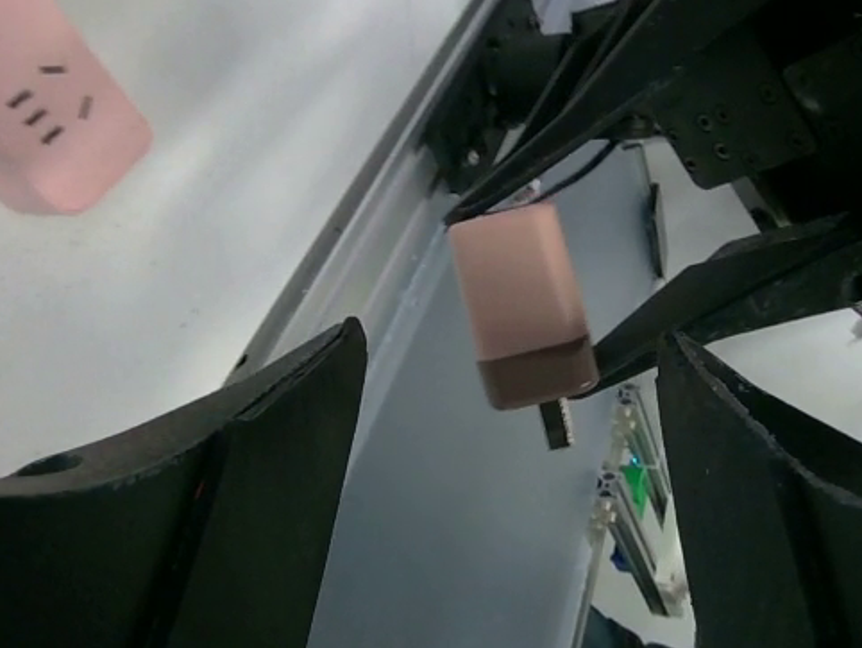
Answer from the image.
With respect to the fingers, the pink power strip @ x=58, y=133 is located on the left.
The pink power strip @ x=58, y=133 lies ahead of the gripper tips, along the gripper axis, by 8 cm.
